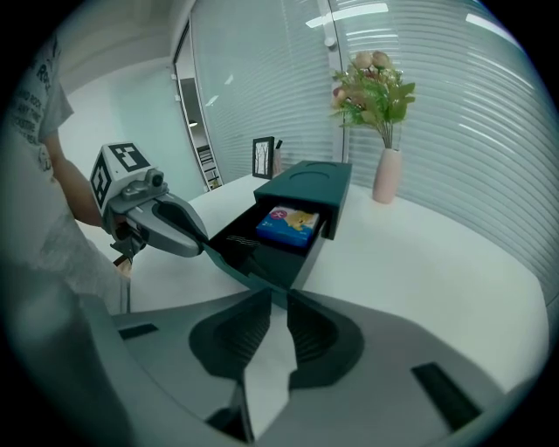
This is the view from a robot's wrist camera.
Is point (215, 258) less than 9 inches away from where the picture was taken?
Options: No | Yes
Yes
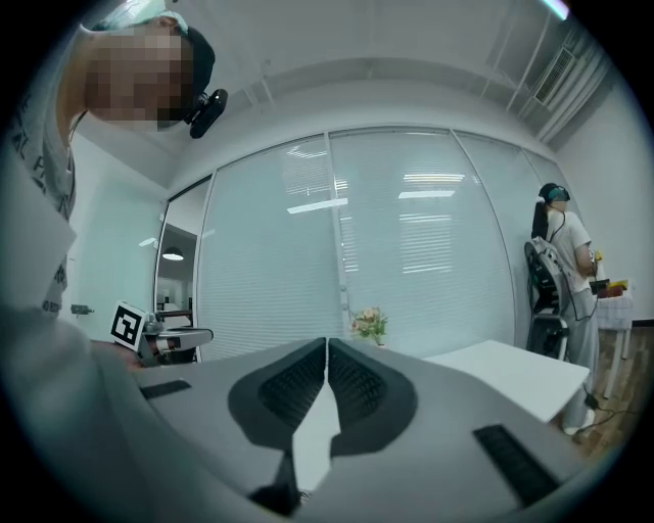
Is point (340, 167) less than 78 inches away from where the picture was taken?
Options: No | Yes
Yes
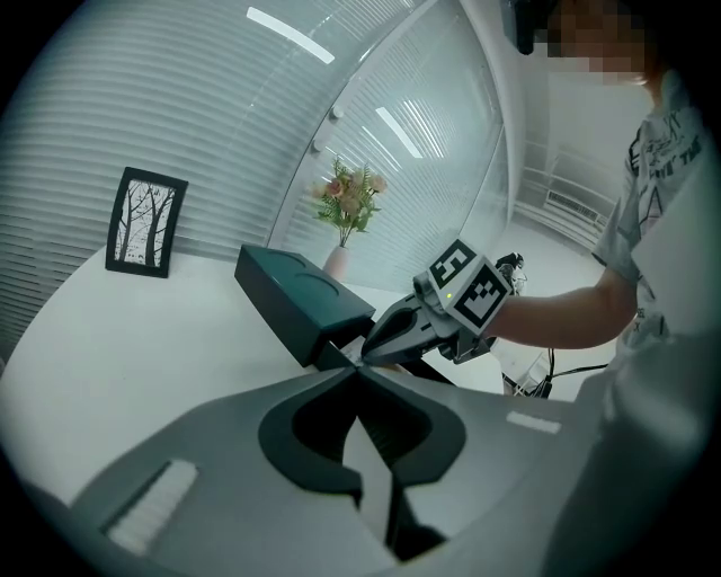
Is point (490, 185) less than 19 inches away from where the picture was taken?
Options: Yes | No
No
